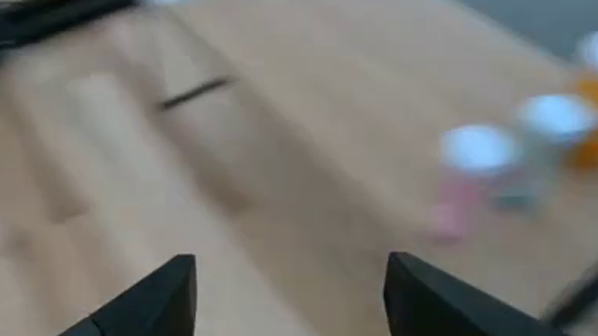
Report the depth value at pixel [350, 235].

17.6 inches

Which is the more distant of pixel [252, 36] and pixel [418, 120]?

pixel [252, 36]

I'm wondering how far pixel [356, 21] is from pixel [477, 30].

3.6 inches

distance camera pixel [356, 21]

15.9 inches

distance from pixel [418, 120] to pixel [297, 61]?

3.8 inches

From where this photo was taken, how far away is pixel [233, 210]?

18.1 inches

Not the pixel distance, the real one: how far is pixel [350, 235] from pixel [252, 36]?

7.4 inches

